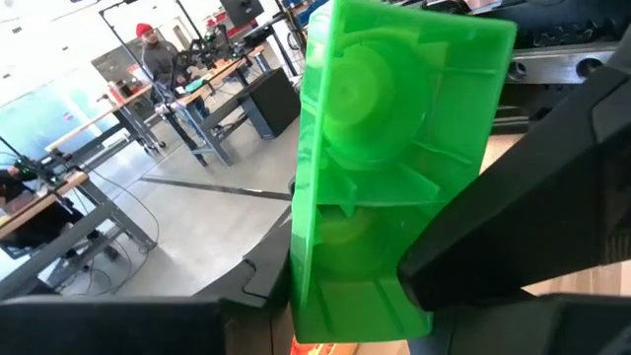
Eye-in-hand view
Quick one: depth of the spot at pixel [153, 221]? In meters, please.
Roughly 3.20m.
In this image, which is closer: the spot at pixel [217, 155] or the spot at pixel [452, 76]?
The spot at pixel [452, 76].
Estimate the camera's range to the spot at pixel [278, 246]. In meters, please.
Roughly 0.08m.
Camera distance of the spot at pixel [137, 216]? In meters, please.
Roughly 3.37m.
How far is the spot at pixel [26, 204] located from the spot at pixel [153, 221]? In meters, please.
Roughly 1.07m.
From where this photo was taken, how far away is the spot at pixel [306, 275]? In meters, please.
Roughly 0.07m.
